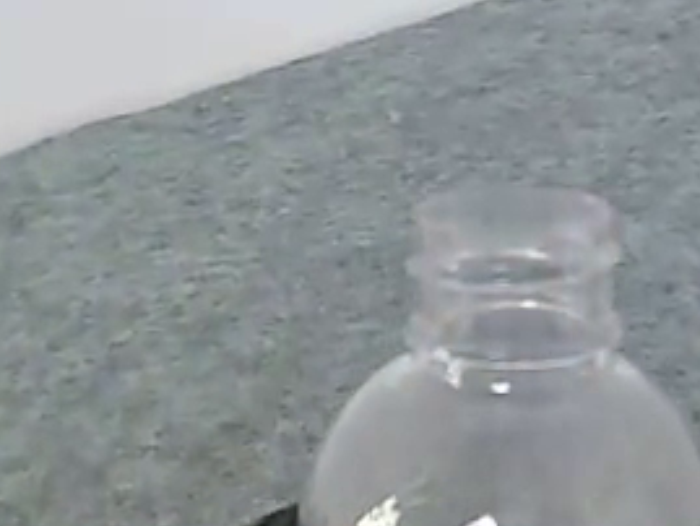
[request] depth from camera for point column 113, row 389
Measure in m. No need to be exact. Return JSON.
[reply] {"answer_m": 0.38}
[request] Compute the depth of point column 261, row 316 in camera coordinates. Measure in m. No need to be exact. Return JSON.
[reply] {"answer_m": 0.39}
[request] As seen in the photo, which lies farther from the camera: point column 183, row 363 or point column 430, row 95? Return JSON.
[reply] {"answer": "point column 430, row 95"}
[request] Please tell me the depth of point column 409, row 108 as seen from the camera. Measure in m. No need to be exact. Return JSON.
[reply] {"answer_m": 0.48}
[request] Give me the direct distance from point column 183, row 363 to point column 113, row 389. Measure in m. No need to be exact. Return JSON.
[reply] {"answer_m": 0.02}
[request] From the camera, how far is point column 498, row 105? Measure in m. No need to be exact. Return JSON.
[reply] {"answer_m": 0.47}
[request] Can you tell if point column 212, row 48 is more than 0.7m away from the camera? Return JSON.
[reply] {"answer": false}
